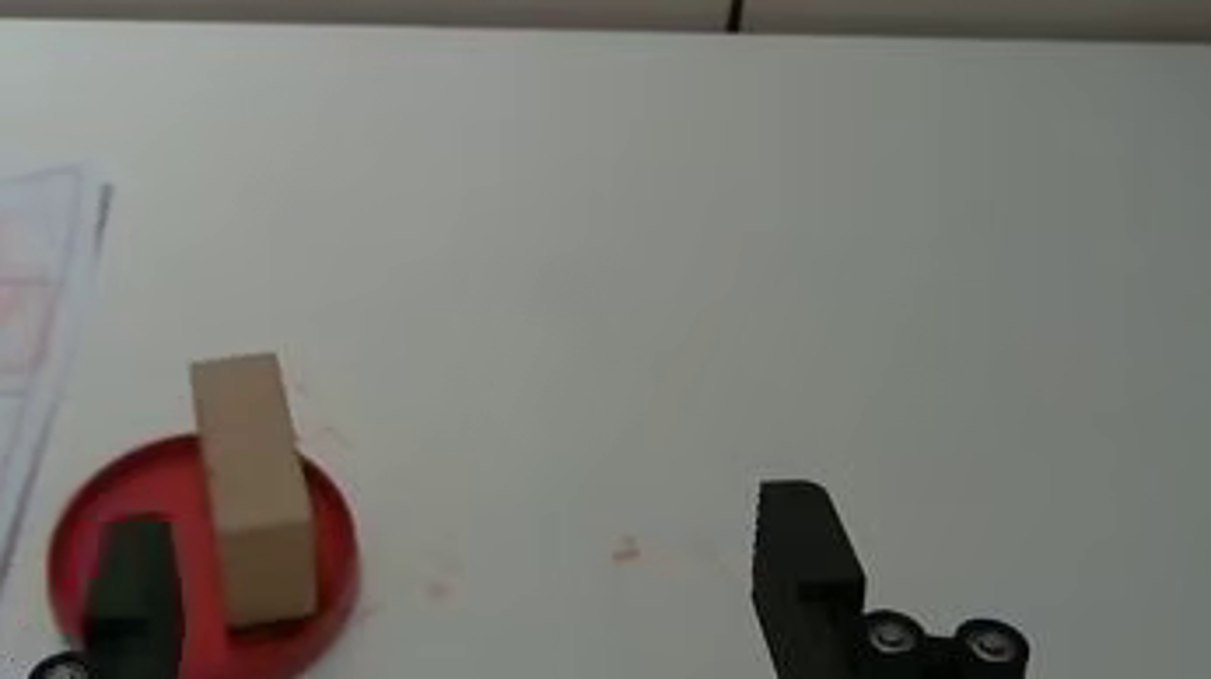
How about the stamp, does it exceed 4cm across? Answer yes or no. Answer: No
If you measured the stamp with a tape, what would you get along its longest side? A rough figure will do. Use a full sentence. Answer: Tip to tip, the stamp measures about 5cm.
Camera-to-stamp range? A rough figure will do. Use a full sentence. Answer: In this image, the depth of the stamp is roughly 25cm.
